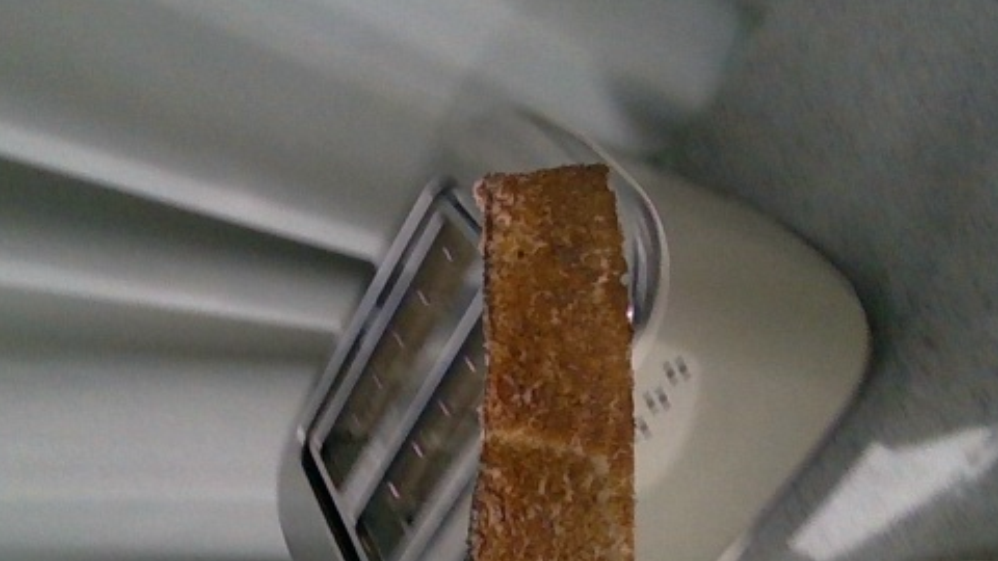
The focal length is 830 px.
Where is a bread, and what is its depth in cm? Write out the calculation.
Pixel: (554, 501)
Opposite edges: (481, 455), (633, 455)
Span in the image = 633 − 481 = 152 px
Actual span ≈ 1.4 cm
Distance = focal length × actual span ÷ span in the image = 830 × 1.4 ÷ 152 = 7.6 cm
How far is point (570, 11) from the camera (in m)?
0.428
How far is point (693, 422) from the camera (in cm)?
32.0
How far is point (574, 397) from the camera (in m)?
0.081
